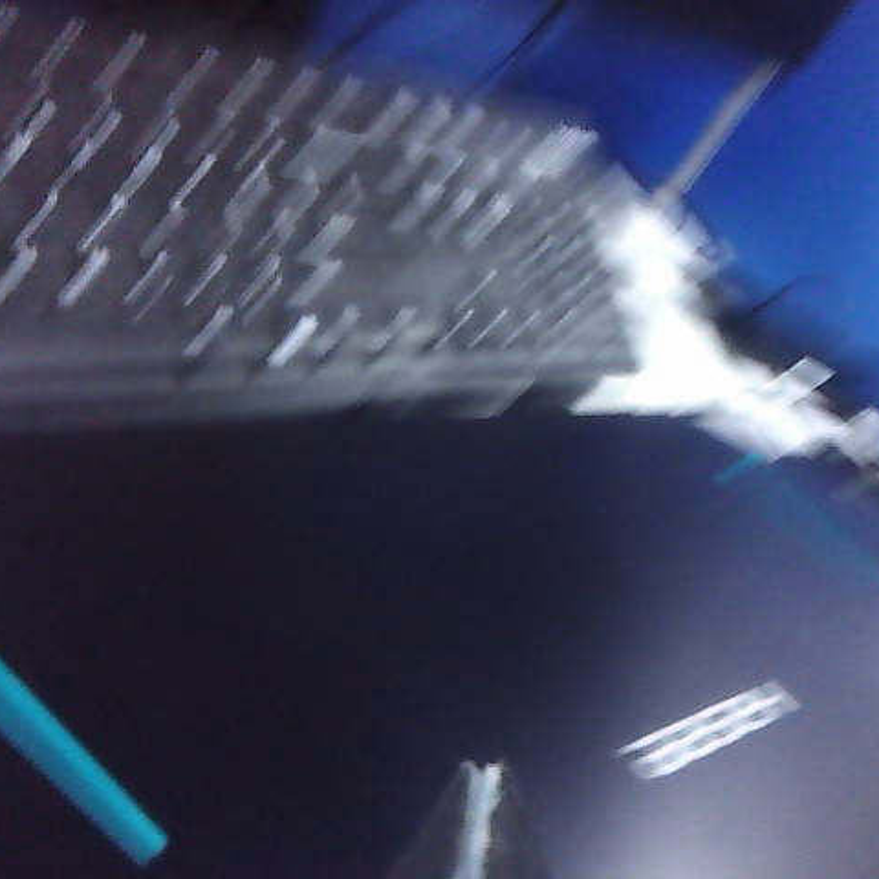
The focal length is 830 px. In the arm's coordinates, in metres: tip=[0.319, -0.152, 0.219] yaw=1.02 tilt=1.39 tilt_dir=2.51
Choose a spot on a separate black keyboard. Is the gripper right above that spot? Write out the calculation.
Separate black keyboard: pixel (275, 240)
Spot straight below the gripper: below the picture
Gap right in the picture ≈ -0.066 m
Gap up in the picture ≈ 0.231 m
Picture right, in the arm's axes = (cos(yaw), sin(yaw)) = (cos(1.02), sin(1.02)) = (0.523, 0.852)
Picture up, in the arm's axes = (-sin(yaw), cos(yaw)) = (-0.852, 0.523)
Move = gap right × picture right + gap up × picture up = -0.066 × (0.523, 0.852) + 0.231 × (-0.852, 0.523) = (-0.231, 0.065) m
Goal = tip + move = (0.319, -0.152) + (-0.231, 0.065) = (0.088, -0.087) m
Distance to move = √((-0.231)² + 0.065²) = 0.240 m
Lined up (within 0.02 m)? 0.240 ≥ 0.02, so no
